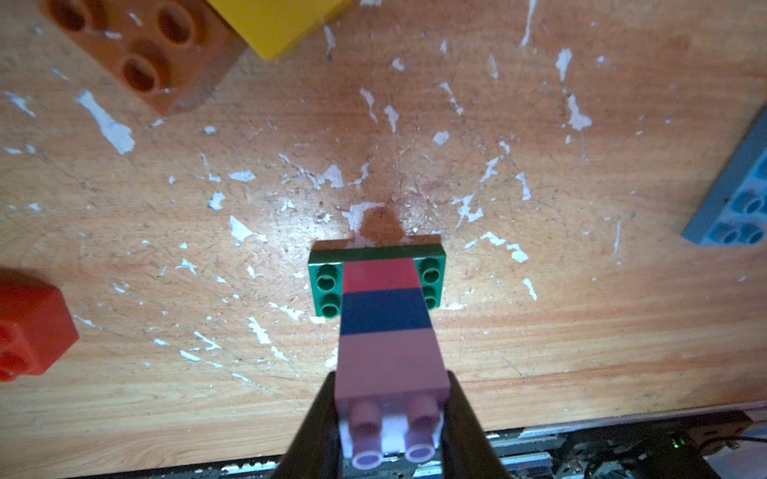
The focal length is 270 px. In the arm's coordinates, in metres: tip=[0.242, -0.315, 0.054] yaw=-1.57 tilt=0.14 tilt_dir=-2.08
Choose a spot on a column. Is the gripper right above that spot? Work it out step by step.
Column: pixel (384, 308)
Where the gripper would land: (387, 383)
Offset right in the picture ≈ 0.000 m
Offset up in the picture ≈ 0.020 m
Picture right, in the arm's axes = (cos(yaw), sin(yaw)) = (cos(-1.57), sin(-1.57)) = (0.001, -1.000)
Picture up, in the arm's axes = (-sin(yaw), cos(yaw)) = (1.000, 0.001)
Move = offset right * picture right + offset up * picture up = 0.000 * (0.001, -1.000) + 0.020 * (1.000, 0.001) = (0.020, 0.000) m
New position = tip + move = (0.242, -0.315) + (0.020, 0.000) = (0.262, -0.315) m
Length of the move = sqrt(0.020^2 + 0.000^2) = 0.02000 m
Lined up (within 0.02 m)? 0.02000 >= 0.02, so no
